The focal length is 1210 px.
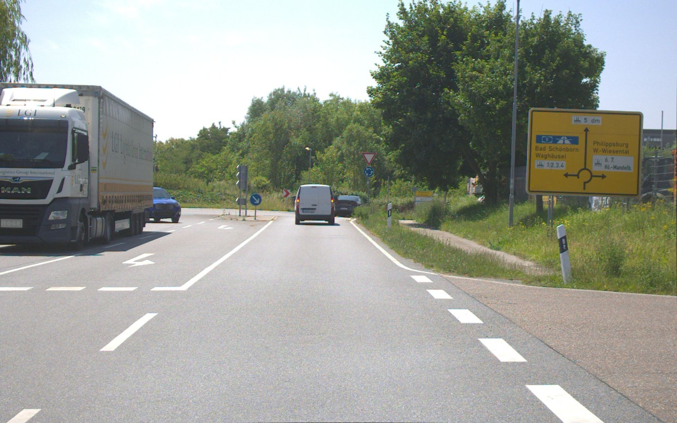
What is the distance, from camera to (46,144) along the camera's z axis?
98.1 feet

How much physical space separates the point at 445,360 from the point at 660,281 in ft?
26.9

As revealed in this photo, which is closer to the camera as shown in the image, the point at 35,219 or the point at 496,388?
the point at 496,388

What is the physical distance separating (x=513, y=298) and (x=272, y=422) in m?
9.14

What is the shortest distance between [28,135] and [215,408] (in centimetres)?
2283

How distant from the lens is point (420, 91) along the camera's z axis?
56649 millimetres

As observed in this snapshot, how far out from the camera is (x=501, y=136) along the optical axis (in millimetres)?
43648

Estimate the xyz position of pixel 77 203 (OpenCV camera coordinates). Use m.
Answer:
(-5.97, -0.09, 27.84)

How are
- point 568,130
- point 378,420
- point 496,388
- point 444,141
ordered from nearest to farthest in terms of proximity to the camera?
1. point 378,420
2. point 496,388
3. point 568,130
4. point 444,141

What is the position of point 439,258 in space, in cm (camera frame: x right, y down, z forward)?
(211, 104, 2461)

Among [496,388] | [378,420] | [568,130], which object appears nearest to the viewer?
[378,420]

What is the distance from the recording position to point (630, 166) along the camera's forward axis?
3407 cm

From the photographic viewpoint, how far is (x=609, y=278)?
18530mm

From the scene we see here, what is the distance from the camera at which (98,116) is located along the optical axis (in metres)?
30.4

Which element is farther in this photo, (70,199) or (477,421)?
(70,199)

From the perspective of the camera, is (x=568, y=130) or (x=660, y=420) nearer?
(x=660, y=420)

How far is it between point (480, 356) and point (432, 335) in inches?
58.9

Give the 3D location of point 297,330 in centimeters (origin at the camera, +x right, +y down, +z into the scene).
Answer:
(-41, 127, 1250)

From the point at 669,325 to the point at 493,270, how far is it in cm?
812

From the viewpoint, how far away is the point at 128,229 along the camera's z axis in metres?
34.5

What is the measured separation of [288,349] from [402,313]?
3.27 meters

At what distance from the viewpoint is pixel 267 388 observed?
9160 mm

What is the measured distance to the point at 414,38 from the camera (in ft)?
190
